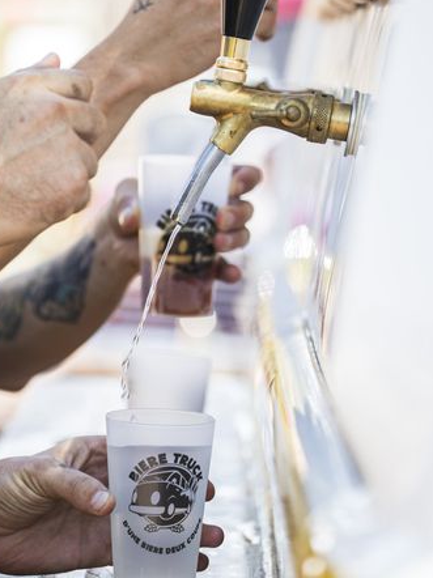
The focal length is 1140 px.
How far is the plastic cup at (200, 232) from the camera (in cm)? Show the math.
Endpoints: (186, 155), (167, 316)
Physical size ≈ 29.9 cm
Size in pixels = √((186 - 167)² + (316 - 155)²) = 162 px
Depth = focal length × physical size / size in pixels = 1140 × 29.9 / 162 = 210.4 cm
